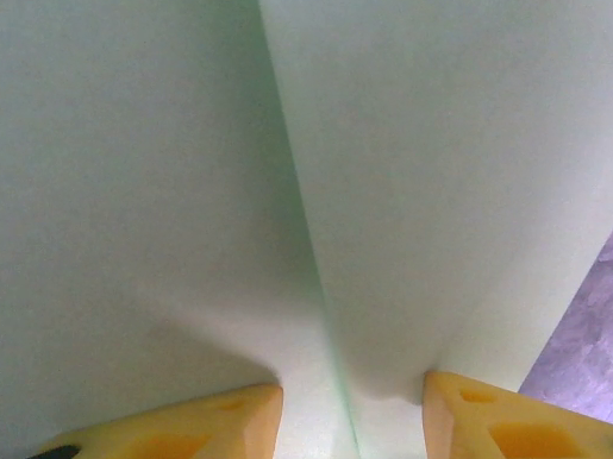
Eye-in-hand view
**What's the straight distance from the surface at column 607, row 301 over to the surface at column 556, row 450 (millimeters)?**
approximately 133 mm

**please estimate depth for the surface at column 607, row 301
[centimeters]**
approximately 17.3 cm

